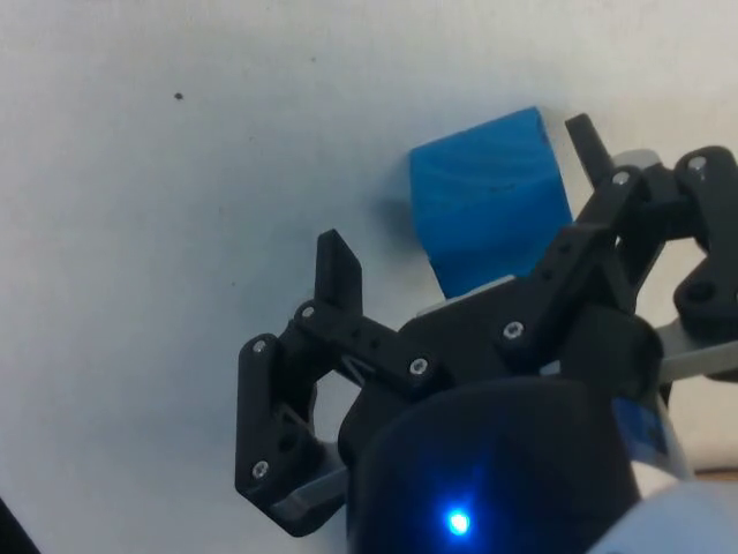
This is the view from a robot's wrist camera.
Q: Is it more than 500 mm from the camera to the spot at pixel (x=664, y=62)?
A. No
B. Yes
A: A
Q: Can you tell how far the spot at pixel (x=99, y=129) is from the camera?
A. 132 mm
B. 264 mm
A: B
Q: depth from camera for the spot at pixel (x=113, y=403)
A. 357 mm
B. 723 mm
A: A
